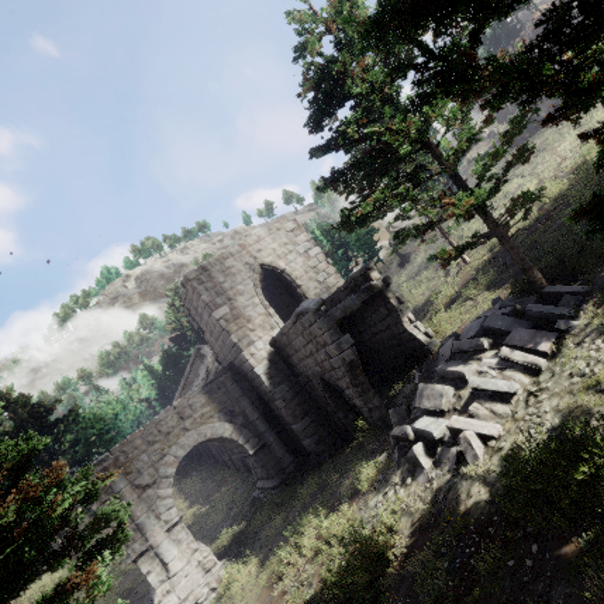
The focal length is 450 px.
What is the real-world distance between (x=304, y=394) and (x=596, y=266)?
1244cm

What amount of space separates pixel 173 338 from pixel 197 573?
44.0 metres

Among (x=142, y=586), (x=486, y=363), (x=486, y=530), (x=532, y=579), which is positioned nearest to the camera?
(x=532, y=579)

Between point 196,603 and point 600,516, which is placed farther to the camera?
point 196,603

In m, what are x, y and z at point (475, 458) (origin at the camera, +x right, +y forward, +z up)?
(3.48, 8.93, -3.09)

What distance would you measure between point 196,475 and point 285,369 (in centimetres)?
1935

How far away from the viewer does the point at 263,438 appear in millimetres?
21162

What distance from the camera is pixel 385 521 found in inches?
404

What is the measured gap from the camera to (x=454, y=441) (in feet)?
33.2

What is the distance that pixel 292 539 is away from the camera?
14.0 m

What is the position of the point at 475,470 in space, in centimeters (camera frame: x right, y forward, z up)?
(330, 850, -317)

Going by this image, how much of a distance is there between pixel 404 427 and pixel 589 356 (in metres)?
5.30

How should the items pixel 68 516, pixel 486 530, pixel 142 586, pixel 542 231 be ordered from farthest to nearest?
1. pixel 142 586
2. pixel 542 231
3. pixel 68 516
4. pixel 486 530

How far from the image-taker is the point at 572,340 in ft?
30.7

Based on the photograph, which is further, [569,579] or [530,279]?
[530,279]

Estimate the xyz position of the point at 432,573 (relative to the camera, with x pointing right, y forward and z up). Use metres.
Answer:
(2.22, 7.71, -4.50)

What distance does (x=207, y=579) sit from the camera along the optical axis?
18.1 metres

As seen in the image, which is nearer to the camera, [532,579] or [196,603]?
[532,579]

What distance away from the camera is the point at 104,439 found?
54.7m

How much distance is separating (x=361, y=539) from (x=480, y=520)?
3.38 metres

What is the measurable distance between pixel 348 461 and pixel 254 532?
218 inches

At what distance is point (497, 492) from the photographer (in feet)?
25.6

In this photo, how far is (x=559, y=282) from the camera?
39.5ft
